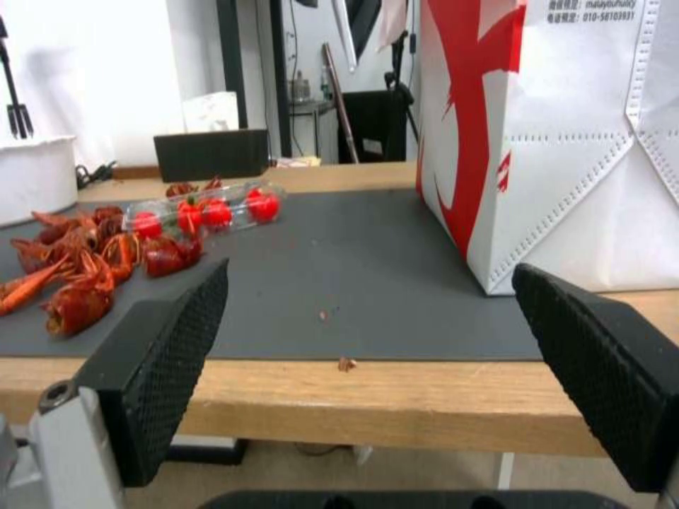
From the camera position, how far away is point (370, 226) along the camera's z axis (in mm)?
445

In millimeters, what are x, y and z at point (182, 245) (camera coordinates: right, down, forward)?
(-171, -9, 368)

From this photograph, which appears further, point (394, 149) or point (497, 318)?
point (394, 149)

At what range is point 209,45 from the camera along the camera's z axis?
932 millimetres

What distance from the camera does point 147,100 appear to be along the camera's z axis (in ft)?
2.686

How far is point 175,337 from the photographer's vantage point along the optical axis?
8.7 cm

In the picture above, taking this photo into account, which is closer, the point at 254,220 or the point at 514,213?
the point at 514,213

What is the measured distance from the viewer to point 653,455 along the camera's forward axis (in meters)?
0.071

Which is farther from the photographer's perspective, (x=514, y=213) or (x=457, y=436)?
(x=514, y=213)

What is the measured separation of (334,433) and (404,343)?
0.069 m

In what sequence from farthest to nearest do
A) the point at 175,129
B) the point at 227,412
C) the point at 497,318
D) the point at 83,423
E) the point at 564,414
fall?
1. the point at 175,129
2. the point at 497,318
3. the point at 227,412
4. the point at 564,414
5. the point at 83,423

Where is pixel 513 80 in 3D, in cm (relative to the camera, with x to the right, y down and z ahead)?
(11.9, -9.2, 23.4)

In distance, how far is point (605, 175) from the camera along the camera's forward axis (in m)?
0.251

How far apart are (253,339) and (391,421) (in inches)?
4.62

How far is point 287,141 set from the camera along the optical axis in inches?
54.93

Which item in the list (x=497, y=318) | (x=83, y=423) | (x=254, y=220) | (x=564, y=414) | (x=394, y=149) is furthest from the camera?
(x=394, y=149)

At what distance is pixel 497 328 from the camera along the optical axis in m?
0.248

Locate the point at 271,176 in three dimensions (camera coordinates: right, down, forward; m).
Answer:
(-0.150, -0.131, 0.739)

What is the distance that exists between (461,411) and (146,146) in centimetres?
90.6

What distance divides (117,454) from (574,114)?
0.954ft

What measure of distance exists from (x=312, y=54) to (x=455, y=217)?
8.557 ft

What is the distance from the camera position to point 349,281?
0.327m

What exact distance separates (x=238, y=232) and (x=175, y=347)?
388mm
